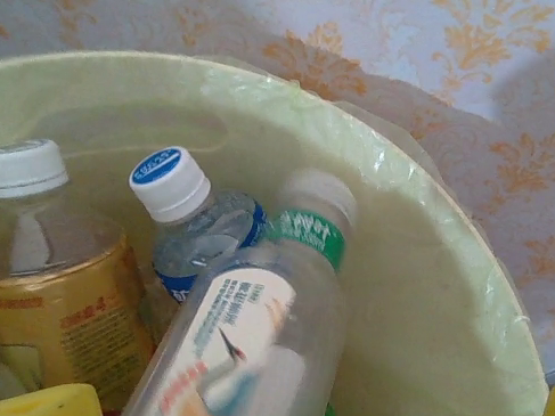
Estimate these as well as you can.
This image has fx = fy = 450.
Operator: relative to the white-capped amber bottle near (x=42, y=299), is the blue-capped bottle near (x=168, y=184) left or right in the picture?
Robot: right
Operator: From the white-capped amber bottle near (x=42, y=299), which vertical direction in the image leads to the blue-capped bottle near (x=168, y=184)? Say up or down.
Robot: up
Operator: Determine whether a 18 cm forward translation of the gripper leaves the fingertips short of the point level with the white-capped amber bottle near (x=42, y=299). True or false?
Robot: false
